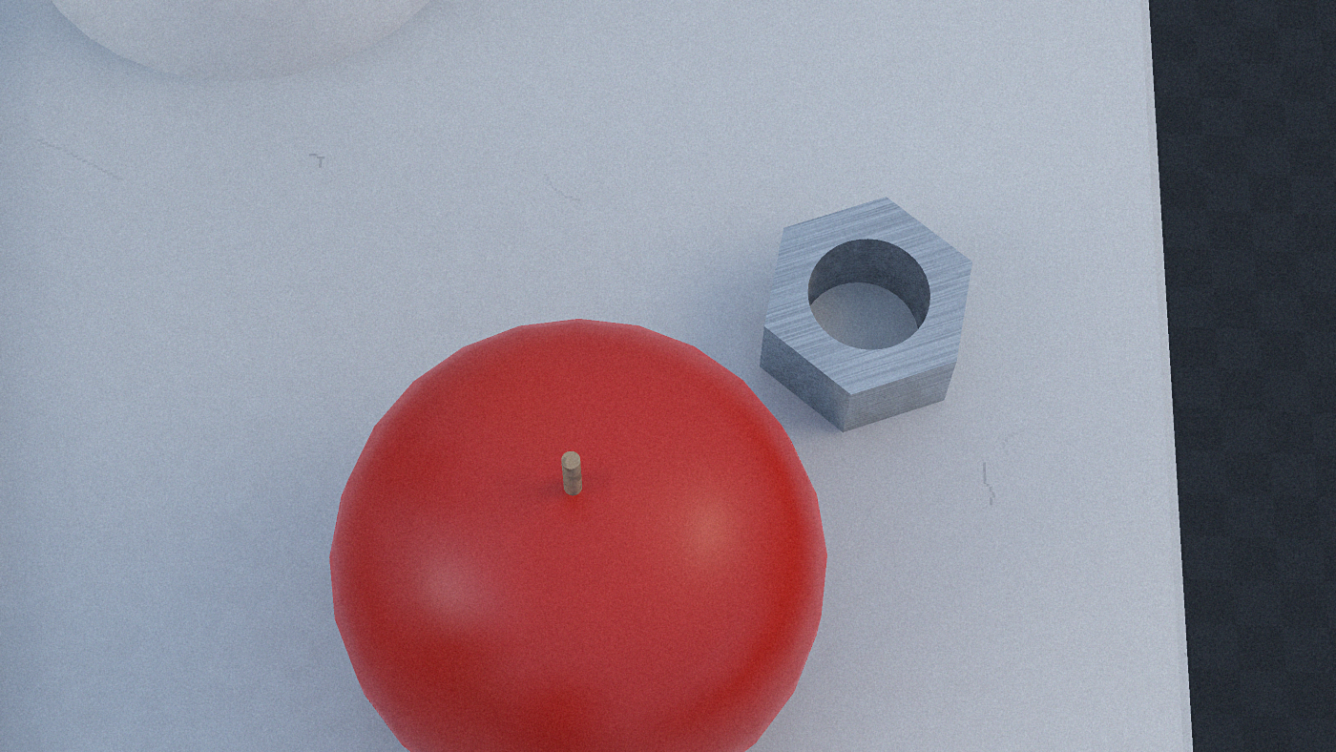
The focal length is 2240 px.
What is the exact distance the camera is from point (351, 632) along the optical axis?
31.9 cm

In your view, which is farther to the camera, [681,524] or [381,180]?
[381,180]

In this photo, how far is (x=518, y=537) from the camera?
0.990 feet

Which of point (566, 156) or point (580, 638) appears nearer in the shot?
point (580, 638)

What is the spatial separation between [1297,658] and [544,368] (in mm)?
748

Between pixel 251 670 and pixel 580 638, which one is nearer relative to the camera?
pixel 580 638

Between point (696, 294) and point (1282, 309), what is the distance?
2.380 feet

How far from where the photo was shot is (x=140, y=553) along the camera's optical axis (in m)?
0.370

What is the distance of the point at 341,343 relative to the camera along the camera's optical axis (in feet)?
1.266

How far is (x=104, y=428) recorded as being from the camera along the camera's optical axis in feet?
1.244

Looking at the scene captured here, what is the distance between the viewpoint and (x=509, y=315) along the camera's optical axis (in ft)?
1.273

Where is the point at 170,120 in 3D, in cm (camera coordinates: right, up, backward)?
(-8.9, 4.6, -40.3)

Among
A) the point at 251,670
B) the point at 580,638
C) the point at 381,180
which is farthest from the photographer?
the point at 381,180

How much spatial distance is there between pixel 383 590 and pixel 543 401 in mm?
34

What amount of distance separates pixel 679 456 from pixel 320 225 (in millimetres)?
114

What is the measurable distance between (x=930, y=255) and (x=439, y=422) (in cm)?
10.1

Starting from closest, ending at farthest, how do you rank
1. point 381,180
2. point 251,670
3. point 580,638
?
point 580,638 < point 251,670 < point 381,180

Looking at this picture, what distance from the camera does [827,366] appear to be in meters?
0.366

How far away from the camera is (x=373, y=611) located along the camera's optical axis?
0.312 meters

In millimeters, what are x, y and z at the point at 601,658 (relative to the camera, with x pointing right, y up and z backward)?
(-9, -38, -300)

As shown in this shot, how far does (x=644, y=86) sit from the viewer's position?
406 mm

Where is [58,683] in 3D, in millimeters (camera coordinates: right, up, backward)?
(-98, -50, -362)

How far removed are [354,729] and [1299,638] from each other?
2.356 ft
